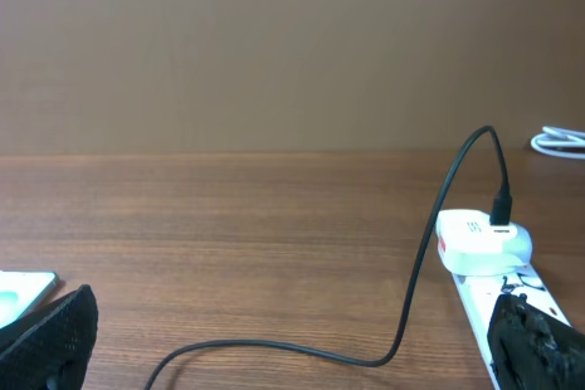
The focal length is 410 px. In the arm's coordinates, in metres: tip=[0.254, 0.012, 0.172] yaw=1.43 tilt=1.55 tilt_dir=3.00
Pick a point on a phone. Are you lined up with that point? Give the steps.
Phone: pixel (11, 291)
Where the gripper would land if it went straight down: below the image
Gap right in the image ≈ -0.265 m
Gap up in the image ≈ 0.208 m
Image right, in the arm's axes = (cos(yaw), sin(yaw)) = (cos(1.43), sin(1.43)) = (0.140, 0.990)
Image up, in the arm's axes = (-sin(yaw), cos(yaw)) = (-0.990, 0.140)
Move = gap right × image right + gap up × image up = -0.265 × (0.140, 0.990) + 0.208 × (-0.990, 0.140) = (-0.243, -0.233) m
Goal = tip + move = (0.254, 0.012) + (-0.243, -0.233) = (0.011, -0.221) m
Length of the move = √((-0.243)² + (-0.233)²) = 0.337 m
Lined up (within 0.02 m)? 0.337 ≥ 0.02, so no
